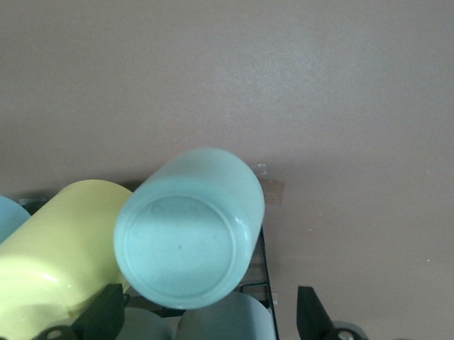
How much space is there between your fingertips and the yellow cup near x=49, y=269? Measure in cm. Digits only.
8.2
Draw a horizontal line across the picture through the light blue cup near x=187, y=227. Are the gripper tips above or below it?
below
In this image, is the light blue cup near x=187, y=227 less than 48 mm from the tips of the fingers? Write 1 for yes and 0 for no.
0
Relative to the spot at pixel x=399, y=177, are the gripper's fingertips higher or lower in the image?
lower
